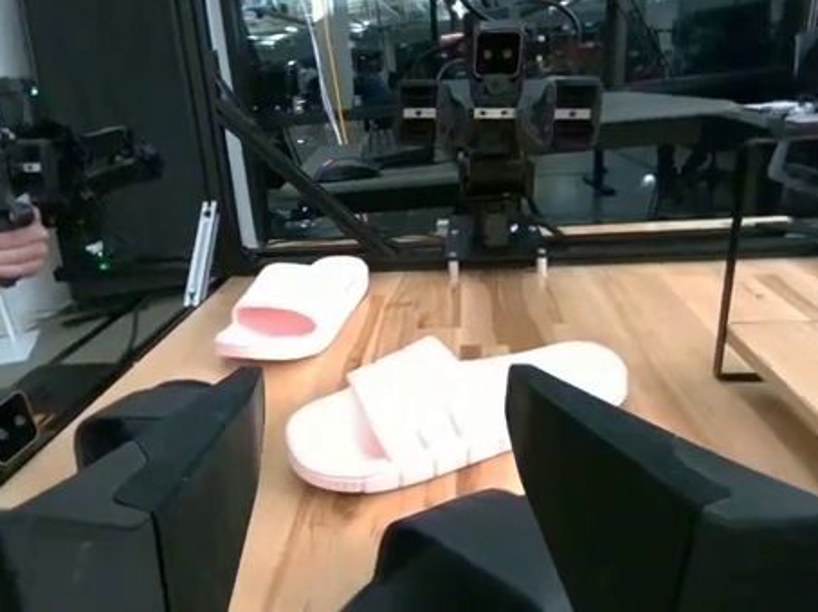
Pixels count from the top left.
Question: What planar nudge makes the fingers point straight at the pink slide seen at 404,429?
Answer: Right 0.029 m; down 0.149 m.

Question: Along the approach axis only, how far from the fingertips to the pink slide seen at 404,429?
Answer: 0.208 m.

